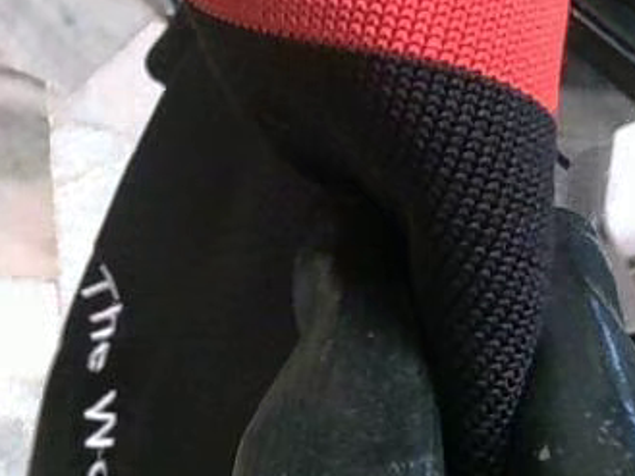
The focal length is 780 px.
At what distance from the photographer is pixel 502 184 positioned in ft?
0.20

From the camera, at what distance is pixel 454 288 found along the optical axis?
0.202 feet

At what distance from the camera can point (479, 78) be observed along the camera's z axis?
2.41 inches

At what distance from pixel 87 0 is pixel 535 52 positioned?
1112 mm

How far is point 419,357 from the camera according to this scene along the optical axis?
0.06 m

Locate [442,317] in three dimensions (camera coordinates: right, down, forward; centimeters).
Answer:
(1.0, 0.6, 6.2)

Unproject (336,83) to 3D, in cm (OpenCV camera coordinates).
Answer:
(0.2, -1.3, 6.4)

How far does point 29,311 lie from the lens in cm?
85.8

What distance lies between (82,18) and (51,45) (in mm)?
63

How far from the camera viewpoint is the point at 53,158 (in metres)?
0.95

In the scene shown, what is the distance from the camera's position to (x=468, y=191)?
0.200 feet

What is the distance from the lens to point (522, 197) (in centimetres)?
6.1

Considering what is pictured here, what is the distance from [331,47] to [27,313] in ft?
2.81

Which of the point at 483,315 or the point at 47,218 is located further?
the point at 47,218

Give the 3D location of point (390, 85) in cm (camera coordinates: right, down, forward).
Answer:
(0.6, -1.2, 6.2)

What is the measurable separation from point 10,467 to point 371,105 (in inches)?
31.87

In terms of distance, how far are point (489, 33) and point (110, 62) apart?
104.0cm

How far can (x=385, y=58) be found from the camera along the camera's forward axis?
0.203 feet

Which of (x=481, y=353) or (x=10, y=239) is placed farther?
(x=10, y=239)

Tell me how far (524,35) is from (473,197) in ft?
0.05
